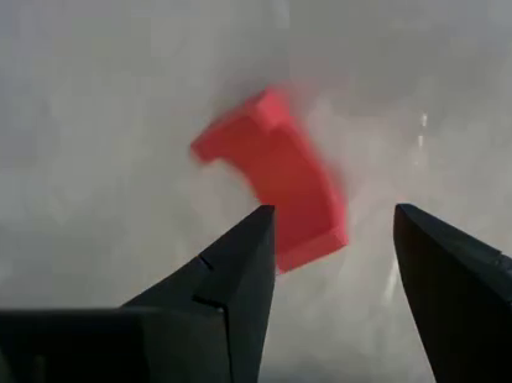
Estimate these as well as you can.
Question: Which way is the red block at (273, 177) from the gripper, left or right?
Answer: left

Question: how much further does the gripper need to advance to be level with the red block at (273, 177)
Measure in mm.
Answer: 54 mm

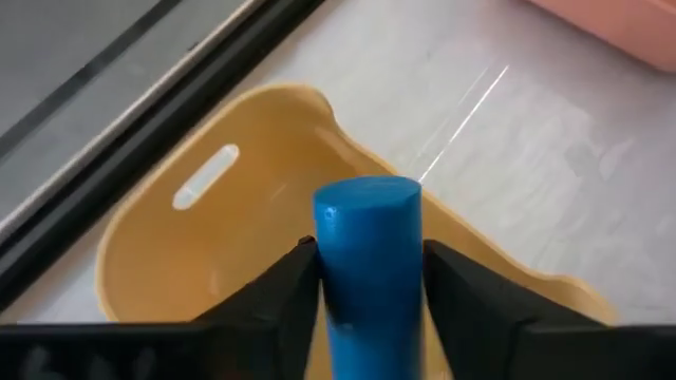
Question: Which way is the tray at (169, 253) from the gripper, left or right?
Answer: left

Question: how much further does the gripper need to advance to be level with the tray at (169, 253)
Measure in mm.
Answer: 15 mm

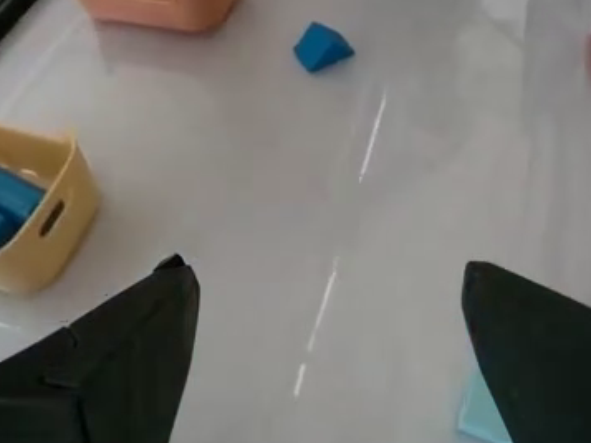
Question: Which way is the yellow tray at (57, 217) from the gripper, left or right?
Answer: left

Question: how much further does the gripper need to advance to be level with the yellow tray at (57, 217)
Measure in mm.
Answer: 195 mm

